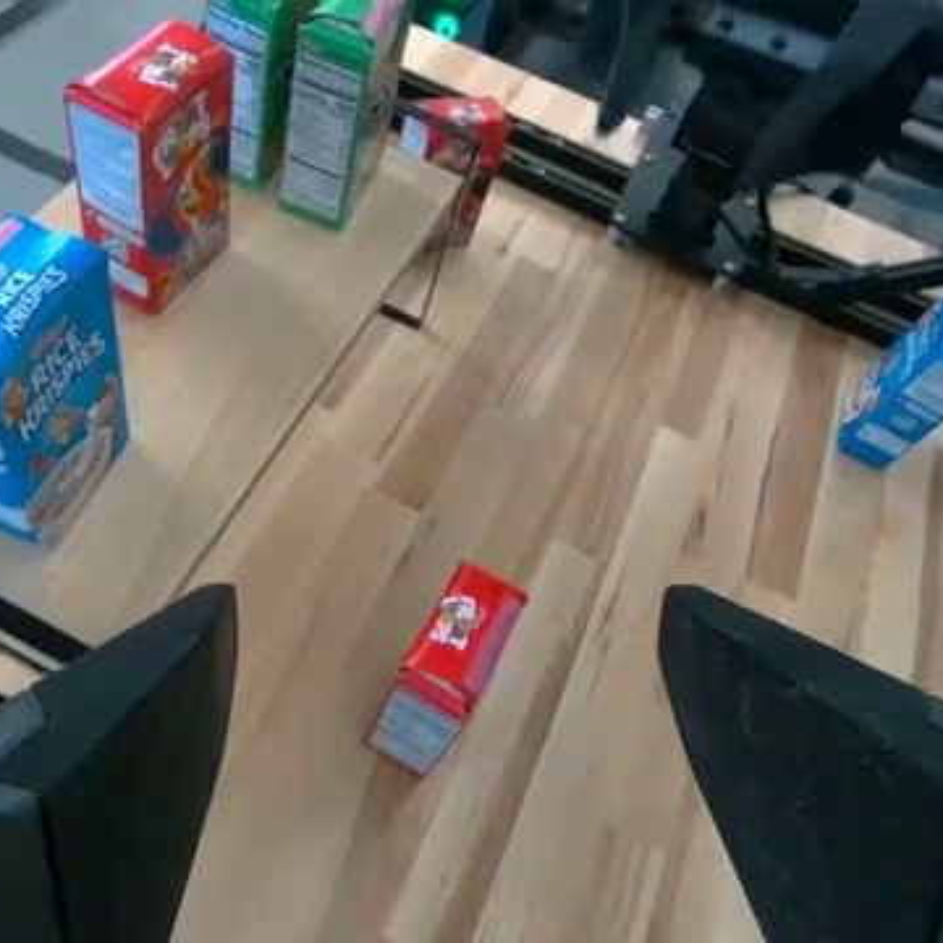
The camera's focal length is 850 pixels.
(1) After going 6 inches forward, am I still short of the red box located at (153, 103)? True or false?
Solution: true
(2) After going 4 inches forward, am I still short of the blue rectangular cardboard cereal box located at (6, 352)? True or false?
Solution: true
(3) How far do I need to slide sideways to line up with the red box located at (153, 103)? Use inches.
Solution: left: 4.3 inches
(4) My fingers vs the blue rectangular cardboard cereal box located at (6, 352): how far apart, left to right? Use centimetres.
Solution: left: 13.7 centimetres
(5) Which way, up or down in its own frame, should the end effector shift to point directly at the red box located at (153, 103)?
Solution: up
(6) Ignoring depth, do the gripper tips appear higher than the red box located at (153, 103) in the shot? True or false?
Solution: false
